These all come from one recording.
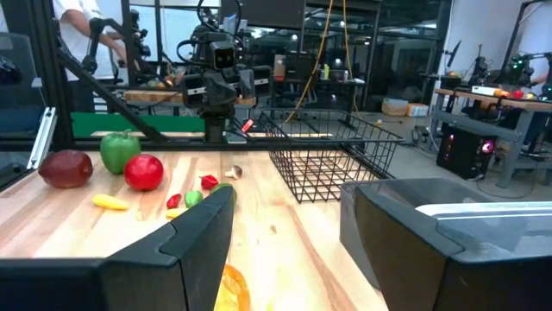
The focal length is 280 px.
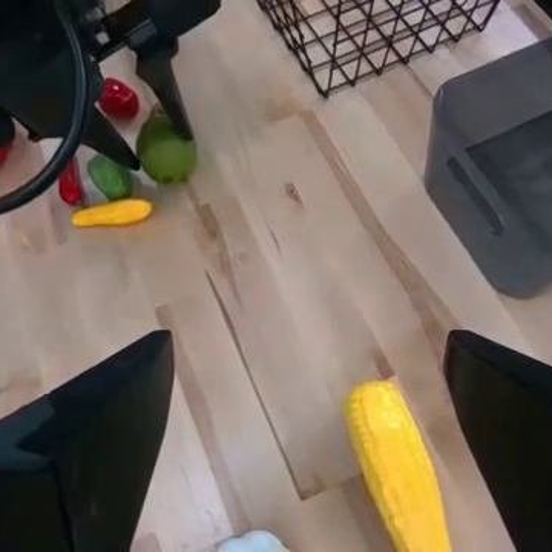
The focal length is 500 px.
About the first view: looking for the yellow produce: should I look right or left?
Left

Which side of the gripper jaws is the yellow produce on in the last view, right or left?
Right

